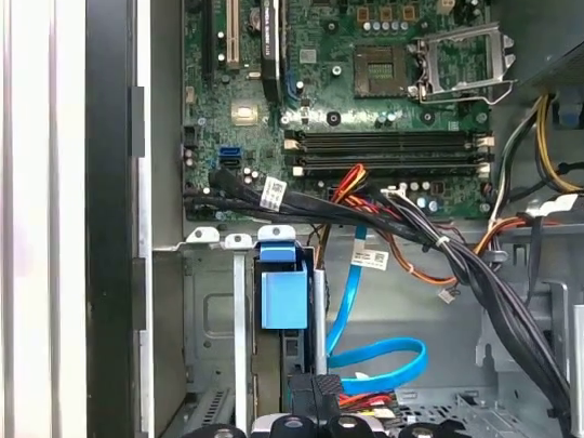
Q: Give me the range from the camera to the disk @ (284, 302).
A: about 7.8 inches
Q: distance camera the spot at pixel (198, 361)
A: about 13.6 inches
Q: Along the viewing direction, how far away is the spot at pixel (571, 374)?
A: about 7.7 inches
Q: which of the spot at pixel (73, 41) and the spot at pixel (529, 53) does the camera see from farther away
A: the spot at pixel (73, 41)
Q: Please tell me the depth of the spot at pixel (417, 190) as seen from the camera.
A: about 13.3 inches
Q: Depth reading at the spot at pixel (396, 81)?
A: about 13.6 inches
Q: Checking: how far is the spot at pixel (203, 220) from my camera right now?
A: about 13.4 inches
